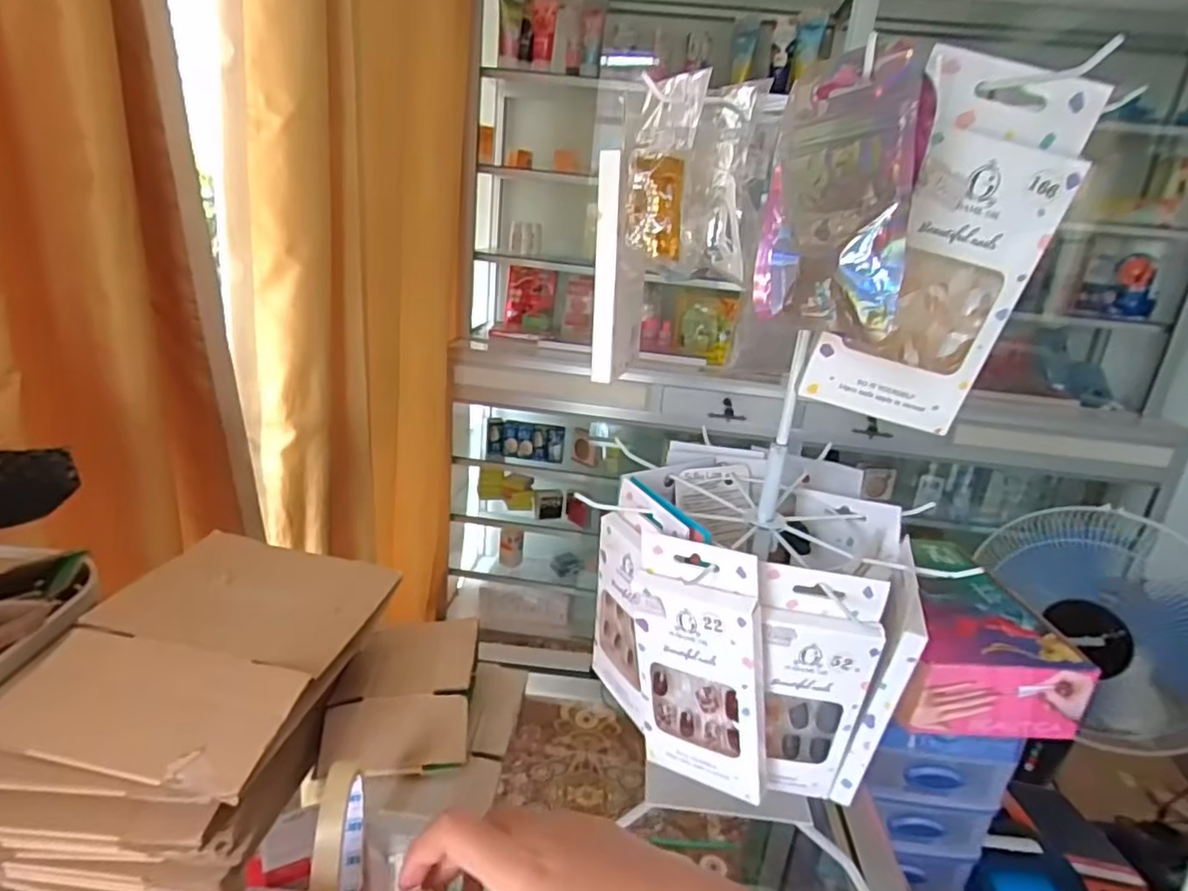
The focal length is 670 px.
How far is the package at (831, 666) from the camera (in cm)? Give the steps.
Edges: (827, 573), (819, 799)
Physical span ≈ 12.2 cm
Apparent span = sqrt((827 - 819)^2 + (799 - 573)^2) = 226 px
Depth = focal length * physical span / apparent span = 670 * 12.2 / 226 = 36.2 cm
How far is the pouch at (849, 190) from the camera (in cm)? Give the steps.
Edges: (873, 40), (828, 330)
Physical span ≈ 10.7 cm
Apparent span = sqrt((873 - 828)^2 + (330 - 40)^2) = 293 px
Depth = focal length * physical span / apparent span = 670 * 10.7 / 293 = 24.5 cm
